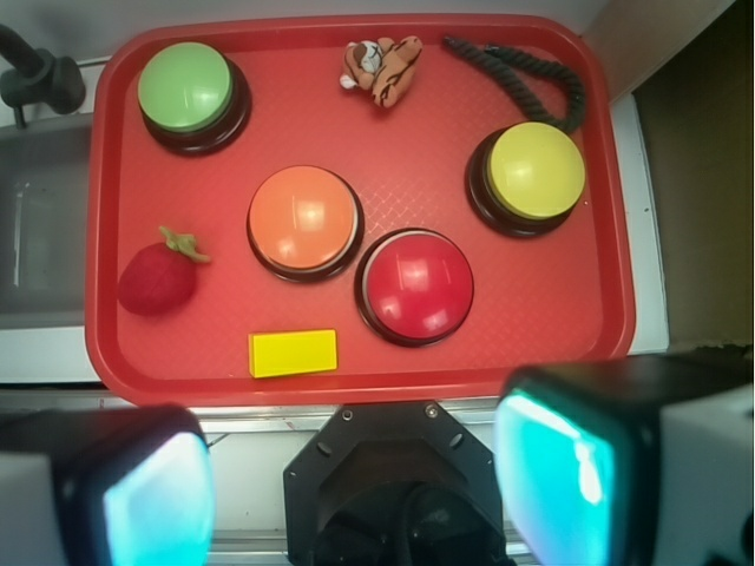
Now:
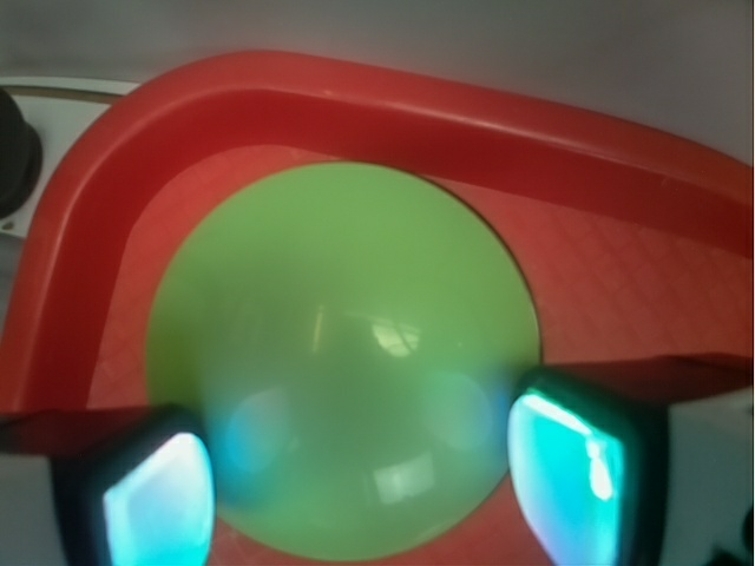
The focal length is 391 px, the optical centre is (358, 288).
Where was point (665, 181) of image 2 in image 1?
[279, 31]
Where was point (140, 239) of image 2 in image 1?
[129, 96]
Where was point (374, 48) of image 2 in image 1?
[185, 20]
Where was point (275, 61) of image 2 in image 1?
[158, 31]
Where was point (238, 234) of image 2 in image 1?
[156, 65]
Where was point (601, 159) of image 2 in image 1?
[257, 31]
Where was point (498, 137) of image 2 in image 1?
[226, 34]
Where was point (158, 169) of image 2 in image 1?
[130, 72]
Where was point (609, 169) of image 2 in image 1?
[261, 33]
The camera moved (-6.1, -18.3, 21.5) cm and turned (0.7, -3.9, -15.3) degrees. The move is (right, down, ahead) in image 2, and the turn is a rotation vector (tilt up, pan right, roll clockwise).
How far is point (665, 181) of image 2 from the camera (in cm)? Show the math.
Match in image 1: (279, 31)
Lens distortion: too large to triangulate
Depth ≈ 8.8 cm
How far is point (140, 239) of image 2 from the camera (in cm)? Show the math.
Match in image 1: (129, 96)
Lens distortion: too large to triangulate
Depth ≈ 10.3 cm
